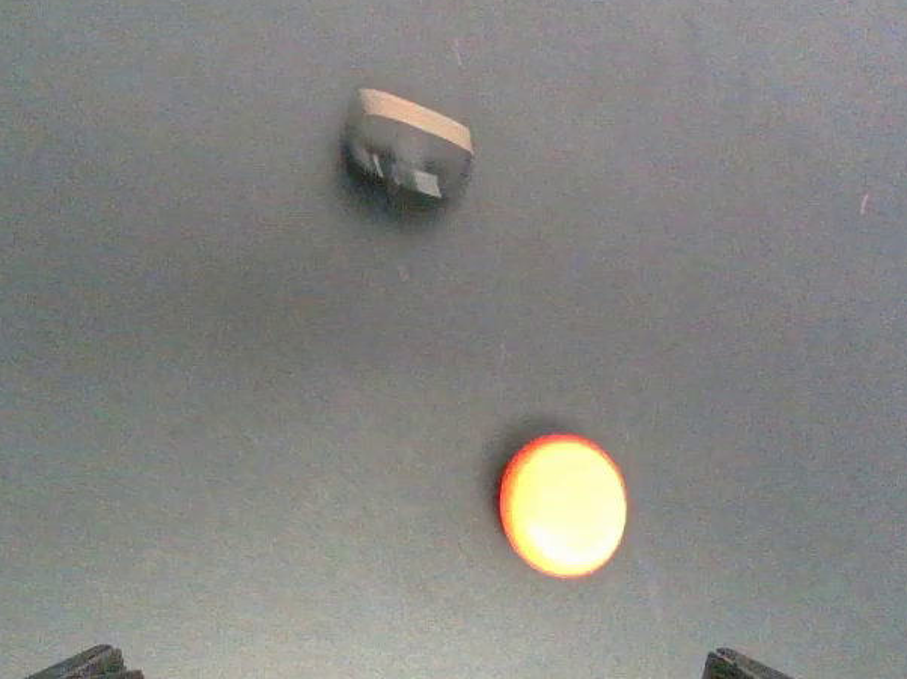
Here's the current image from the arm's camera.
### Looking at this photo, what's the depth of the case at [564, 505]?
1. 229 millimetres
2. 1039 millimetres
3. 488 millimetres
1. 229 millimetres

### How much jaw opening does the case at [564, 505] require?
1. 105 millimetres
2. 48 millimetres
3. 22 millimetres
2. 48 millimetres

